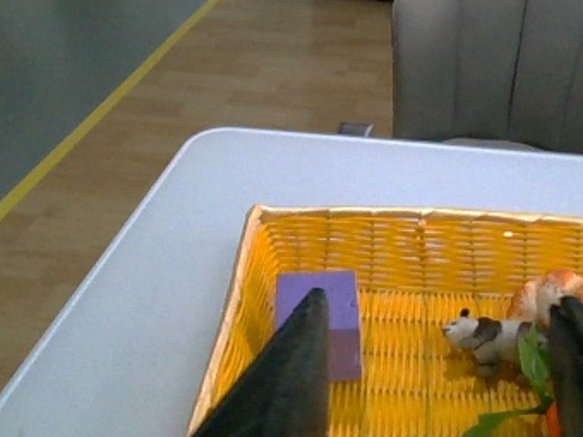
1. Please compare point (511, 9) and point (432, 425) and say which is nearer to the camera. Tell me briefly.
Point (432, 425) is closest.
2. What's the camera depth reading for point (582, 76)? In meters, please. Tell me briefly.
I'd estimate 0.985 metres.
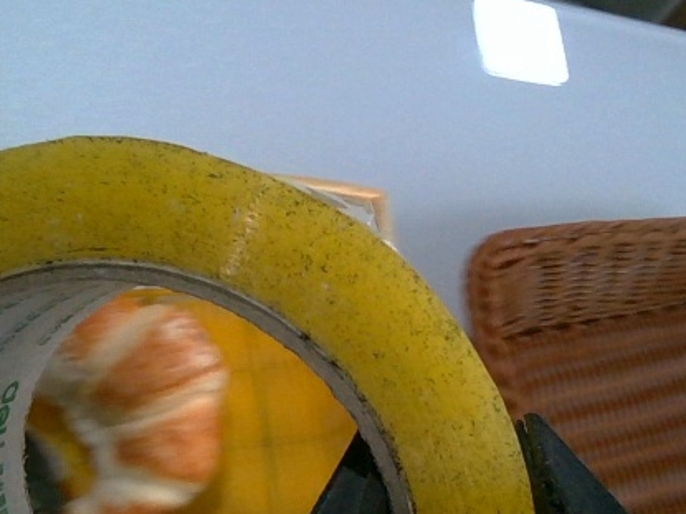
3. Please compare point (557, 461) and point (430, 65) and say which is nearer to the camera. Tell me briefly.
Point (557, 461) is closest.
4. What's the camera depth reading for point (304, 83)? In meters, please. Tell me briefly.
I'd estimate 0.411 metres.
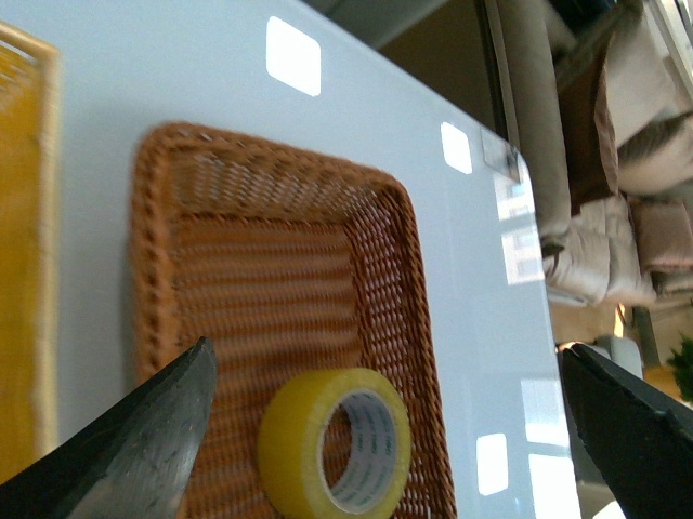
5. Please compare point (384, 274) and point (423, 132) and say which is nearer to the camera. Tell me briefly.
Point (384, 274) is closest.
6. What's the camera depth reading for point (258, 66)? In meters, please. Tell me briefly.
I'd estimate 0.396 metres.
